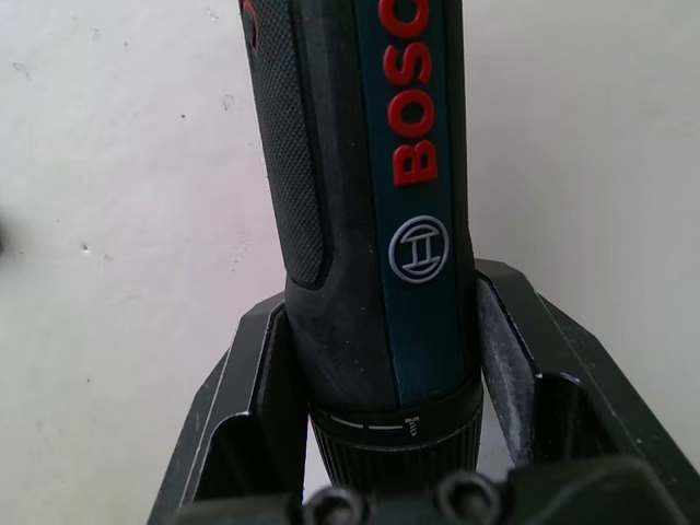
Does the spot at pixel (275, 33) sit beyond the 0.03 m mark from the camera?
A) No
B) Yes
B)
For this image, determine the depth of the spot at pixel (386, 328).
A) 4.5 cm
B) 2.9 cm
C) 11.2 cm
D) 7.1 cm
D)
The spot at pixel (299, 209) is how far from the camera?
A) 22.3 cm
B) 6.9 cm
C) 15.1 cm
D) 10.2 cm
B)
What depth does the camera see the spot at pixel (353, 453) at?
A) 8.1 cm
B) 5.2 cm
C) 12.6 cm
A)
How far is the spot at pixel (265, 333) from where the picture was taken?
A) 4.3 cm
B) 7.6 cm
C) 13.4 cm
B)
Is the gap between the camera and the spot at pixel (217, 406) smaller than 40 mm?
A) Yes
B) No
B)
